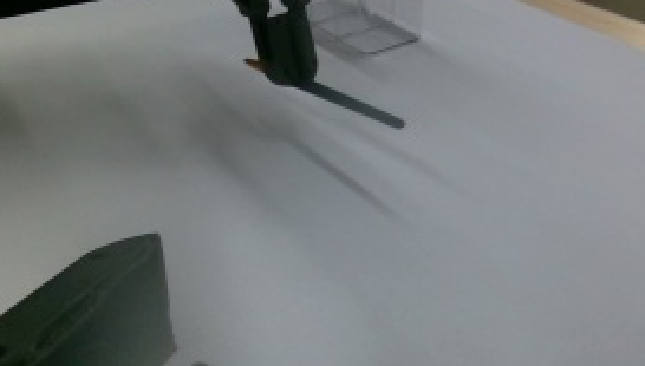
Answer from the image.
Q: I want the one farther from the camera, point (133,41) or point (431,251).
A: point (133,41)
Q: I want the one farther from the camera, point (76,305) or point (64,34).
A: point (64,34)
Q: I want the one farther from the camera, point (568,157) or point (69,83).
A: point (69,83)
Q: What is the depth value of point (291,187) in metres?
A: 0.289
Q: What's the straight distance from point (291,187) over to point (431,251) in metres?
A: 0.089
